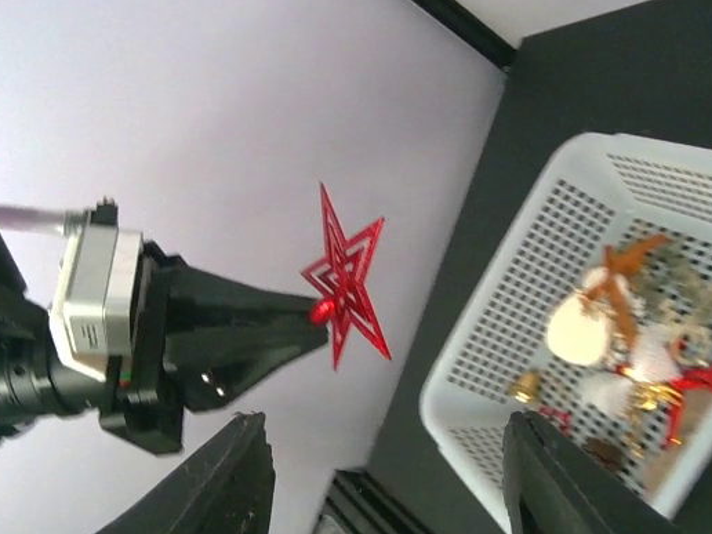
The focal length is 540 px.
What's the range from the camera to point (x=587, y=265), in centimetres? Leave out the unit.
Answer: 58.2
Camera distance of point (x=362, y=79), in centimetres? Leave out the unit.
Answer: 78.4
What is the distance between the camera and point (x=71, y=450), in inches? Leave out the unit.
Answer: 26.3
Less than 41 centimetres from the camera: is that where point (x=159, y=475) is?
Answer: No.
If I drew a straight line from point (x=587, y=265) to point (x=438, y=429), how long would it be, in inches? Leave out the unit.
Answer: 9.4
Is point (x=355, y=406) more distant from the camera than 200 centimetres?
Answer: No.
